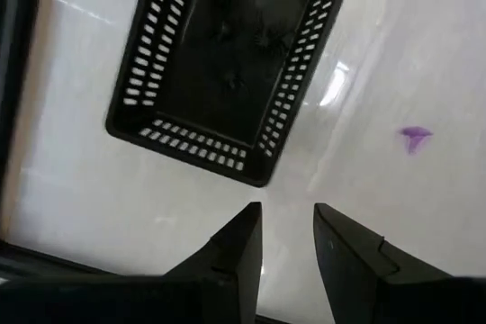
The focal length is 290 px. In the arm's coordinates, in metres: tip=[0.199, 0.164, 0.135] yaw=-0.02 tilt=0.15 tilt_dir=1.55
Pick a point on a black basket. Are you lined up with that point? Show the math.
Black basket: at (225, 82)
Going straight down, the gripper lands at: (278, 168)
Offset right in the picture ≈ -0.039 m
Offset up in the picture ≈ 0.059 m
Picture right, in the arm's axes = (cos(yaw), sin(yaw)) = (cos(-0.02), sin(-0.02)) = (1.000, -0.020)
Picture up, in the arm's axes = (-sin(yaw), cos(yaw)) = (0.020, 1.000)
Move = offset right · picture right + offset up · picture up = -0.039 · (1.000, -0.020) + 0.059 · (0.020, 1.000) = (-0.038, 0.060) m
Target = tip + move = (0.199, 0.164) + (-0.038, 0.060) = (0.161, 0.224) m
Distance to move = √((-0.038)² + 0.060²) = 0.071 m
Lined up (within 0.02 m)? 0.071 ≥ 0.02, so no
